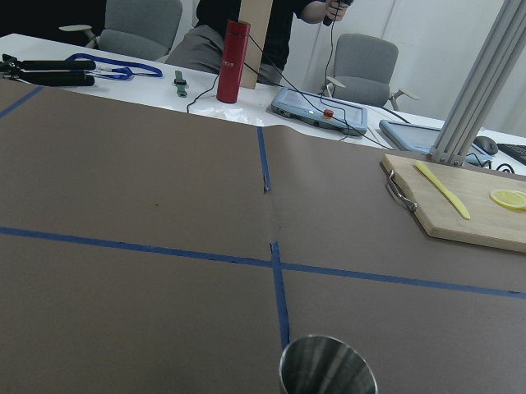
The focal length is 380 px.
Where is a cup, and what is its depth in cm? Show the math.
Position in the image: (318, 364)
Endpoints: (279, 364), (366, 364)
Size in the image = 366 - 279 = 87 px
Physical size ≈ 4.4 cm
Depth = focal length · physical size / size in the image = 380 · 4.4 / 87 = 19.2 cm
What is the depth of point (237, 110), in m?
1.057
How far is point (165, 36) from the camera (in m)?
2.012
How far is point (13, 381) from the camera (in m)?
0.260
